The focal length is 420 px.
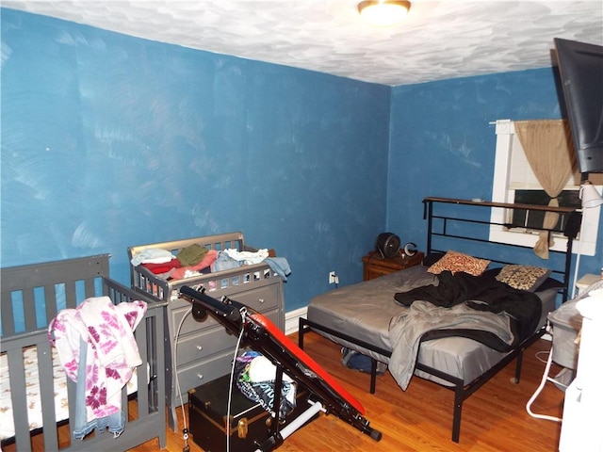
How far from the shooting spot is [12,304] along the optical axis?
7.78 feet

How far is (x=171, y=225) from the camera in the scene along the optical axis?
2994mm

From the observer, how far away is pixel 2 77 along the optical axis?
2.22m

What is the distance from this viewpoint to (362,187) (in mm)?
4434

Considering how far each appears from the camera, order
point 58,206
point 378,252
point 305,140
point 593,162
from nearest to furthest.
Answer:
1. point 593,162
2. point 58,206
3. point 305,140
4. point 378,252

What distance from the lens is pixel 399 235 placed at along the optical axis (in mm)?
4695

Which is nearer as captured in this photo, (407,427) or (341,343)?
(407,427)

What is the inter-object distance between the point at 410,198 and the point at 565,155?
150 centimetres

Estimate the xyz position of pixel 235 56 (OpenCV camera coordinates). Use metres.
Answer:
(-0.50, -1.27, 3.18)

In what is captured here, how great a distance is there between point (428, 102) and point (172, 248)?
116 inches

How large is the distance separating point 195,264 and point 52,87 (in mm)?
1314

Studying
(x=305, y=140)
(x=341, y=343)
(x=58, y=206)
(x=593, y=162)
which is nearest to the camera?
(x=593, y=162)

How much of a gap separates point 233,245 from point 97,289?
1.02 meters

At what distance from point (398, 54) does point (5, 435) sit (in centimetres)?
321

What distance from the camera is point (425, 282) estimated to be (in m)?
3.58

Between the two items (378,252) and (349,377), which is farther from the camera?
(378,252)

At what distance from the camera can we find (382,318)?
9.34 ft

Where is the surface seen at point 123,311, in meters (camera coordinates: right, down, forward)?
(-0.85, 0.41, 2.02)

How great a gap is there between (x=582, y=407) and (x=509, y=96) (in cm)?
342

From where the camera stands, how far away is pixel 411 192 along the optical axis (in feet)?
15.0

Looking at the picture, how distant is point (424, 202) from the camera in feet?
14.5

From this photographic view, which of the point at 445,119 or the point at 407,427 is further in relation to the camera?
the point at 445,119

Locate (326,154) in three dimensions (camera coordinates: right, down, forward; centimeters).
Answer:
(23, -67, 399)
